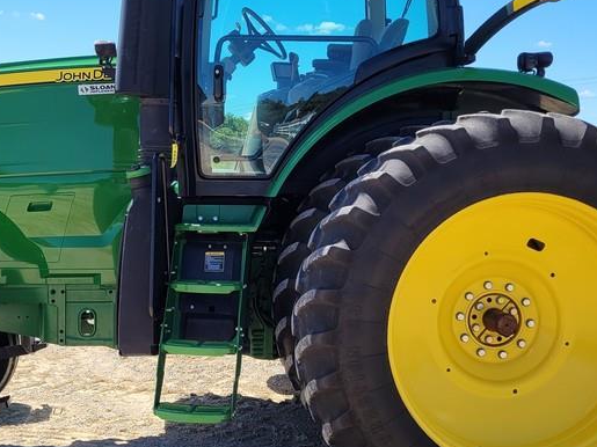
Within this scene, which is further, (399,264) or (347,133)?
(347,133)

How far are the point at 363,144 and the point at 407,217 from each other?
78cm

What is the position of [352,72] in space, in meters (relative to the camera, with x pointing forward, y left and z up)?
(3.56, -0.25, 0.70)

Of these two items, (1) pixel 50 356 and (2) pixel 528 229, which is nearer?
(2) pixel 528 229

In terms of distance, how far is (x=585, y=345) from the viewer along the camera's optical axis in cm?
319

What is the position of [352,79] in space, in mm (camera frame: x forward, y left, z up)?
(3542, -244, 666)

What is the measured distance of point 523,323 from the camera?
10.4ft

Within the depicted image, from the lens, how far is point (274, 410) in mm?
4470

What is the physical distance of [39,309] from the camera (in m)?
3.63

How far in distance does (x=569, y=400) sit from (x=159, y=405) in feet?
5.44

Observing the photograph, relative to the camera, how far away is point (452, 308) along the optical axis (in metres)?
3.12

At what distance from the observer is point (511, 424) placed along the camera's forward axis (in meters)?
3.15

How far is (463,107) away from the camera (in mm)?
3658

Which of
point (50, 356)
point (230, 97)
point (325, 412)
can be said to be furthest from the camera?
point (50, 356)

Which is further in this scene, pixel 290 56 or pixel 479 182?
pixel 290 56

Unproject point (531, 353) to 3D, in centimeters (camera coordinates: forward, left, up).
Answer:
(319, -92, -52)

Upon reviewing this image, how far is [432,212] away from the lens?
9.55ft

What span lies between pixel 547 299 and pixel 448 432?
0.67 metres

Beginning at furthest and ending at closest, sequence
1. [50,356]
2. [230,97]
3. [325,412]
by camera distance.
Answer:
[50,356]
[230,97]
[325,412]

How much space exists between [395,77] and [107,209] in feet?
4.89

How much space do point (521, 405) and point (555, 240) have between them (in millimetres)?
672

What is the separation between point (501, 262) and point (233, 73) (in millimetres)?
1434

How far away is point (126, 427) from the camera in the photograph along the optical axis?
4154 millimetres
